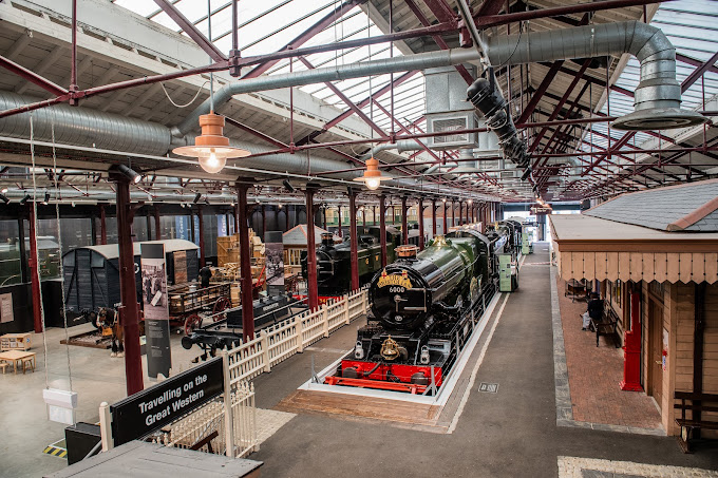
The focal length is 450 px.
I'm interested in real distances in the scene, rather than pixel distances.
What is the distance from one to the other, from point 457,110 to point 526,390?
257 inches

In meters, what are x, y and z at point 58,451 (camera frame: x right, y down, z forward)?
(-5.93, 4.19, 8.88)

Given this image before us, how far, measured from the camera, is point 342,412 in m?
9.12

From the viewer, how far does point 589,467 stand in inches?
271

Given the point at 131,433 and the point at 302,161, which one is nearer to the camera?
the point at 131,433

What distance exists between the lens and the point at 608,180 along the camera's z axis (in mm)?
28500

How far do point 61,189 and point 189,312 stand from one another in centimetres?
788

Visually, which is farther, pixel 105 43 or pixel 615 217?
pixel 615 217

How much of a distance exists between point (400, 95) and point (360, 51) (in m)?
3.76

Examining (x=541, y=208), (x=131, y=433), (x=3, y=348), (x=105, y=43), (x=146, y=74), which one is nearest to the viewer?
(x=131, y=433)

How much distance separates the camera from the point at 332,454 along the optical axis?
301 inches

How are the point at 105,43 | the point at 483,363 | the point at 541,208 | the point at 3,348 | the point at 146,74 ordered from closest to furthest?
the point at 105,43 < the point at 146,74 < the point at 483,363 < the point at 3,348 < the point at 541,208

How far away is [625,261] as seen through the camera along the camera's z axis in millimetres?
6574

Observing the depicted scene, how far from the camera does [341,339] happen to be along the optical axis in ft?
48.7

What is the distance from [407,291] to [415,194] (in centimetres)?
1739

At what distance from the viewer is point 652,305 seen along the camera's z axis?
9.01 m

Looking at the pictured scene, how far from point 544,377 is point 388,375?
3.76 m

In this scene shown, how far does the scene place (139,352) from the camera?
31.9 feet

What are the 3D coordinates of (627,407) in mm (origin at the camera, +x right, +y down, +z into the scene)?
(5257, 3305, 8797)

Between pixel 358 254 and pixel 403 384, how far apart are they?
12.5 meters

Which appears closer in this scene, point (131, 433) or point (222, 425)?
point (131, 433)

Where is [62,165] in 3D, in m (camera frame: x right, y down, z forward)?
(-5.73, -1.43, 8.70)

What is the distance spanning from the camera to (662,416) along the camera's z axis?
811 centimetres
